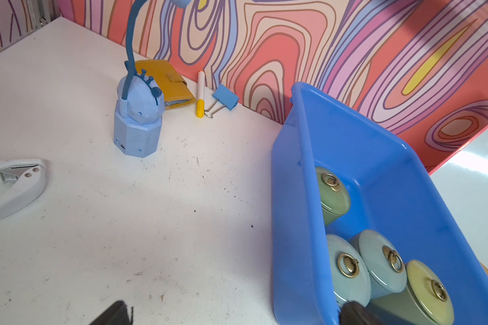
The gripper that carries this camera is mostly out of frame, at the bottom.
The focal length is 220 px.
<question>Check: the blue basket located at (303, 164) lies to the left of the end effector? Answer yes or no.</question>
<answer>No.</answer>
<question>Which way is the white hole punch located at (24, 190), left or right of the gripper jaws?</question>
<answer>Left.</answer>
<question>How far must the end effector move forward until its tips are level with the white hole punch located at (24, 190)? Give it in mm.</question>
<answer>About 133 millimetres.</answer>
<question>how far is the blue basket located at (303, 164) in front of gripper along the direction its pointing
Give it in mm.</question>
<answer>About 192 millimetres.</answer>
